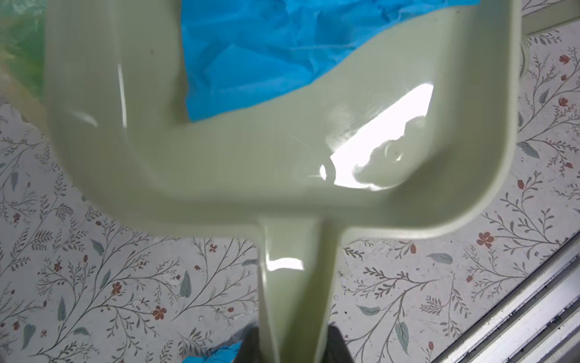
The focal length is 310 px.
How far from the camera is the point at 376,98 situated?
10.1 centimetres

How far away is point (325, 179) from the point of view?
101mm

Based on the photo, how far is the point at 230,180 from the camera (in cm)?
9.7

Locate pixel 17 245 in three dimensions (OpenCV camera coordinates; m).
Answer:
(-0.433, 0.095, 0.497)

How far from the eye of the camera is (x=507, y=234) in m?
0.379

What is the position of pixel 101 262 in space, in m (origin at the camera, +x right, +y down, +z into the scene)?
(-0.281, 0.112, 0.467)

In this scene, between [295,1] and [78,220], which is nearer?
[295,1]

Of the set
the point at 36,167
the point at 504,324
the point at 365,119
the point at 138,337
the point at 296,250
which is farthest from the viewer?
the point at 36,167

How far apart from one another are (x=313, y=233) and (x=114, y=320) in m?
0.478

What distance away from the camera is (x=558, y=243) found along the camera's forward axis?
1.207ft

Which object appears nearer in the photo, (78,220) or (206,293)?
(206,293)

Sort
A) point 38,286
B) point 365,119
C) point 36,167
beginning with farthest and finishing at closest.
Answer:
point 36,167, point 38,286, point 365,119

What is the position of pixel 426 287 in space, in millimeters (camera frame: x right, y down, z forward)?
(169, 122, 385)

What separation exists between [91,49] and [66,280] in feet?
1.679

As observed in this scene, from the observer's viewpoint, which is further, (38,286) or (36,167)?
(36,167)

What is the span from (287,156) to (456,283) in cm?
36.9

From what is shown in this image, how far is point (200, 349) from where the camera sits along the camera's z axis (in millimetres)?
420

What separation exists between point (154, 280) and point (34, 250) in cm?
21.3

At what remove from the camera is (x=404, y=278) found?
15.38 inches

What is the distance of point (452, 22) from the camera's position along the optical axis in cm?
10.0

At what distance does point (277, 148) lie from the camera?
9.9 cm

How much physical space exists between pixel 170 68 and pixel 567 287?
0.470m

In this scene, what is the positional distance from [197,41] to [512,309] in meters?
0.436
